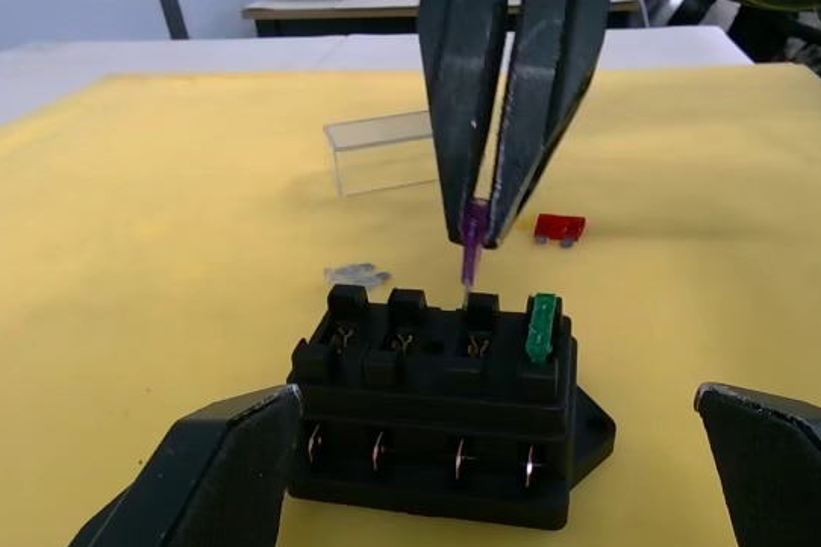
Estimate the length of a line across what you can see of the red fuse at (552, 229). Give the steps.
True size ≈ 1.8 cm
Opposite edges: (535, 228), (582, 232)
Apparent size = √((582 - 535)² + (232 - 228)²) = 47 px
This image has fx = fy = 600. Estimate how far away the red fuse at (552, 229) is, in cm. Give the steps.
Depth = focal length × true size / apparent size = 600 × 1.8 / 47 = 23.0 cm
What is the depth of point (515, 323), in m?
0.14
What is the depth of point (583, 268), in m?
0.21
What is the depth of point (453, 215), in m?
0.11
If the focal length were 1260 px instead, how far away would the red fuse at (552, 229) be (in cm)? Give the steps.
Depth = focal length × true size / apparent size = 1260 × 1.8 / 47 = 48.3 cm
